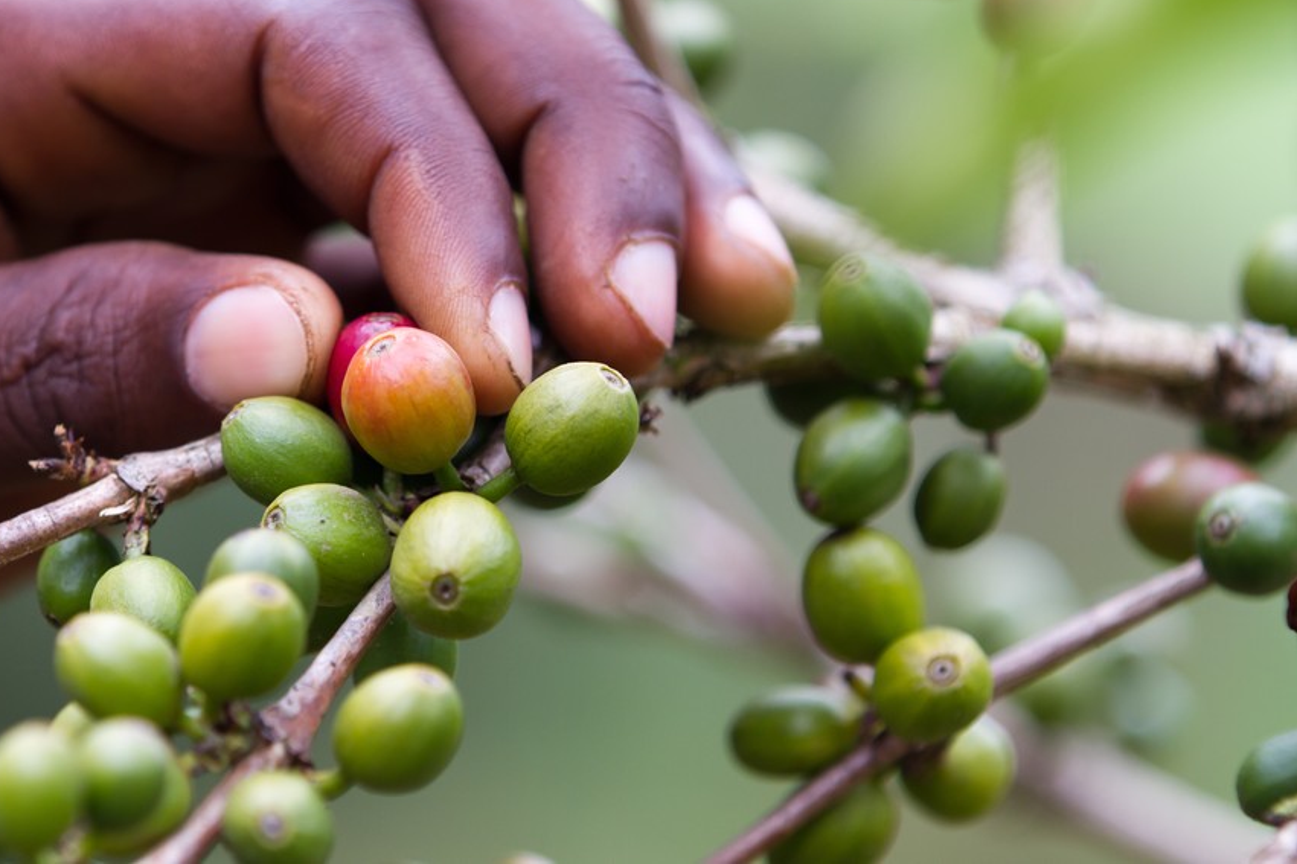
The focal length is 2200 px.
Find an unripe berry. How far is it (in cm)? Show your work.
Pixel: (409, 400)
Edges: (389, 329), (429, 471)
Size in pixels = √((429 − 389)² + (471 − 329)²) = 148 px
True size ≈ 1.5 cm
Depth = focal length × true size / size in pixels = 2200 × 1.5 / 148 = 22.3 cm
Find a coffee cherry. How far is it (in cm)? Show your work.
Pixel: (454, 566)
Edges: (444, 637), (465, 492)
Size in pixels = √((465 − 444)² + (637 − 492)²) = 147 px
True size ≈ 1.5 cm
Depth = focal length × true size / size in pixels = 2200 × 1.5 / 147 = 22.4 cm
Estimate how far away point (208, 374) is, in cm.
26.3
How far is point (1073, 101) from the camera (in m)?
0.142
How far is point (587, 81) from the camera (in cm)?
27.8
